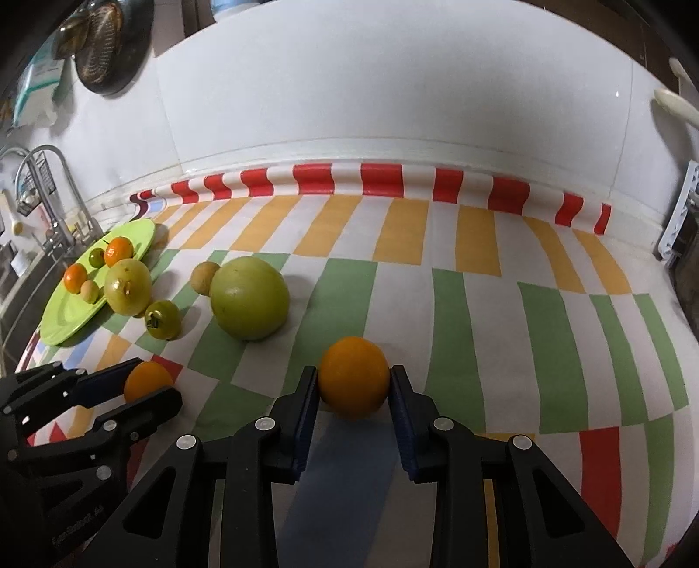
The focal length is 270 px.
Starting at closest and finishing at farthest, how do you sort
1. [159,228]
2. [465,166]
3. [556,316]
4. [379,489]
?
[379,489]
[556,316]
[465,166]
[159,228]

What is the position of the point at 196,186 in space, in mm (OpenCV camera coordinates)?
(-217, -158, 303)

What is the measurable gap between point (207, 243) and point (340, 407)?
22.8 cm

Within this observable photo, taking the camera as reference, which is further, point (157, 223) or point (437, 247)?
point (157, 223)

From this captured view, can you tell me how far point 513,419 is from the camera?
0.113 m

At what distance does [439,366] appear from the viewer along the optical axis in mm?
140

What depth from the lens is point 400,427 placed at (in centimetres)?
8.8

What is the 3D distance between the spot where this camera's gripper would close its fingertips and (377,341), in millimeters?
31

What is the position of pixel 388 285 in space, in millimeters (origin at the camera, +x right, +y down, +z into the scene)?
(24, -10, 185)

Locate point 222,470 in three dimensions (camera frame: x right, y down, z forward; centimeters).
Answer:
(-4.0, 5.2, 6.3)

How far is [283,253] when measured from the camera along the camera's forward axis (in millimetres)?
219

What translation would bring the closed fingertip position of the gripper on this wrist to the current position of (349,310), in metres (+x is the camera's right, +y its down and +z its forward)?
(-0.003, -0.030, 0.043)

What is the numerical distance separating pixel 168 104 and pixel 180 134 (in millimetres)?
56

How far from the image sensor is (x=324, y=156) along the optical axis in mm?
275

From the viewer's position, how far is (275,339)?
0.160 m

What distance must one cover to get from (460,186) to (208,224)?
0.282 m

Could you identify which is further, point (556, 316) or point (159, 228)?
point (159, 228)

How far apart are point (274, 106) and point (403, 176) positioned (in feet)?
0.551

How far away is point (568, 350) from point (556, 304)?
0.136 ft

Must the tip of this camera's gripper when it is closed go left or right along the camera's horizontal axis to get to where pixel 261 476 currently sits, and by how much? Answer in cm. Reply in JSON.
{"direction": "left", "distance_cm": 2.5}

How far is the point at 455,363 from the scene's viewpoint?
140 mm

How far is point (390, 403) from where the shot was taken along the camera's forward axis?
0.107 m

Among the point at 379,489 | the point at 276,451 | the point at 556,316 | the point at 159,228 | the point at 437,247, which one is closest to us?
the point at 276,451

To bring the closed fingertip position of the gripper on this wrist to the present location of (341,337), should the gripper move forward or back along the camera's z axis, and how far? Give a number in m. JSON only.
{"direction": "forward", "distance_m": 0.029}

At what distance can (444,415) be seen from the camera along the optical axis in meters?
0.120

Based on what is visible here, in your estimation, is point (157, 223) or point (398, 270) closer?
point (398, 270)

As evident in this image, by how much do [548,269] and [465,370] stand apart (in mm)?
132
